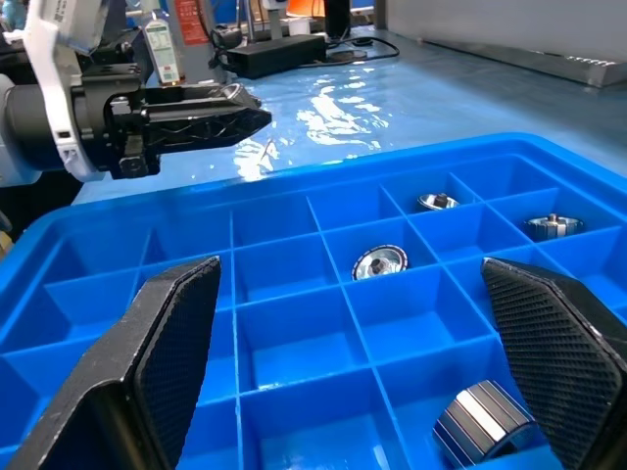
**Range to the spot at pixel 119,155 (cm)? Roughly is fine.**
21

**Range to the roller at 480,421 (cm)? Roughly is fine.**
13

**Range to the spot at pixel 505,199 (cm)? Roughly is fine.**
23

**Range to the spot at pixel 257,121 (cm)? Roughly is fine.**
22

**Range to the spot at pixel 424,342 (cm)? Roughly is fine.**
20

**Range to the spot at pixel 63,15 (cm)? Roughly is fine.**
18

